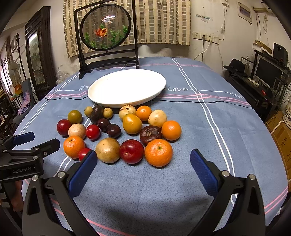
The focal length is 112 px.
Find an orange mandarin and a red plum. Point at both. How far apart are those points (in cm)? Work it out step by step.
Orange mandarin: at (158, 152), depth ≈ 15.6 cm
Red plum: at (131, 151), depth ≈ 16.2 cm
Gap across the image ≈ 4.0 cm
Depth gap = 16.2 - 15.6 = 0.6 cm
Distance = √(gap across the image² + depth gap²) = √(4.0² + 0.6²) = 4.0 cm
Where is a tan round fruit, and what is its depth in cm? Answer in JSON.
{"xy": [107, 150], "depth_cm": 16.5}
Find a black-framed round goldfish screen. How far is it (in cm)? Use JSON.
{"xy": [106, 31], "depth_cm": 44.6}
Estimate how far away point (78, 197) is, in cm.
12.2
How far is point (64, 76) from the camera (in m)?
1.227
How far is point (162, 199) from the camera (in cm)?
12.6
